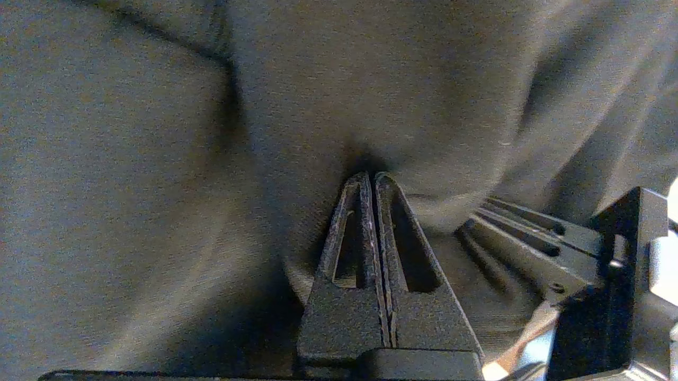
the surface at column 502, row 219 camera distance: 17 cm
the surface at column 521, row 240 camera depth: 16 cm
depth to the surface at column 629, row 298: 13 cm
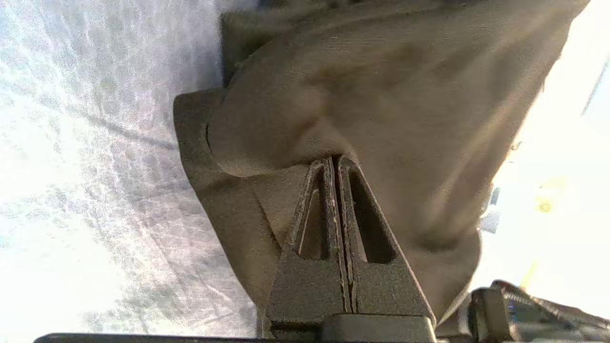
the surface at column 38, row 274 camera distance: 13 cm
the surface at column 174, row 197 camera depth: 16 cm
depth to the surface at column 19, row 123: 11 cm
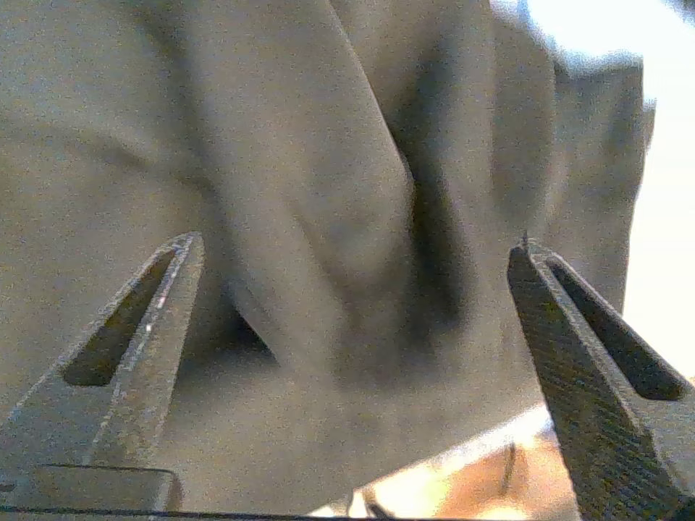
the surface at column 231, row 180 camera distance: 20 cm
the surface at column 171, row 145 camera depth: 19 cm
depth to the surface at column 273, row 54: 20 cm
